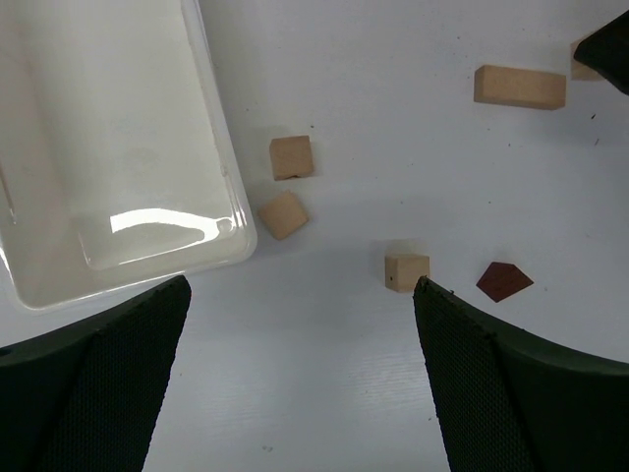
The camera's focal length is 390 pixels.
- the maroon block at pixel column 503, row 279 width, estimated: 3.4 centimeters
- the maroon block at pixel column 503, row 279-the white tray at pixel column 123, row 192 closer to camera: the white tray
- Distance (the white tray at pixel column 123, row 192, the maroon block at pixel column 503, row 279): 34.0 centimeters
